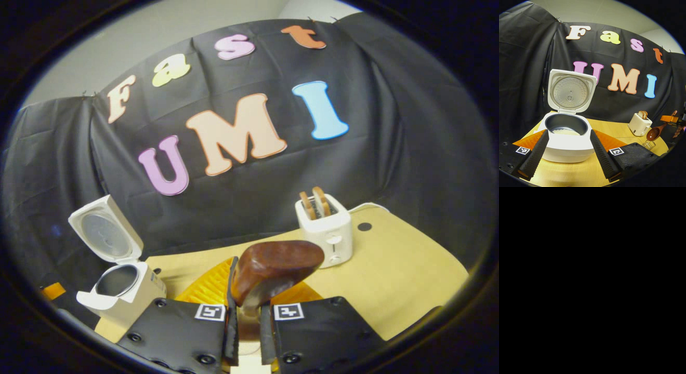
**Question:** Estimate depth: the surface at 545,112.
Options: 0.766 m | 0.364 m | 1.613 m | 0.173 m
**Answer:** 0.766 m

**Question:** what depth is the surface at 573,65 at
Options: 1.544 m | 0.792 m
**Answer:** 0.792 m

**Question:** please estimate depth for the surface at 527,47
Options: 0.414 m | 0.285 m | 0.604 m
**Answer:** 0.414 m

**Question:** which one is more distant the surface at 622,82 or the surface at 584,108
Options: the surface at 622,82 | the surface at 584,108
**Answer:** the surface at 622,82

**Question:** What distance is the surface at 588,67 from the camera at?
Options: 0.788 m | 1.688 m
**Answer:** 0.788 m

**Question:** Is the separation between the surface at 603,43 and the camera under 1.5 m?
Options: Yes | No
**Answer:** Yes

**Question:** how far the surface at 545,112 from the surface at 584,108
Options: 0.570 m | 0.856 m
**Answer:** 0.570 m

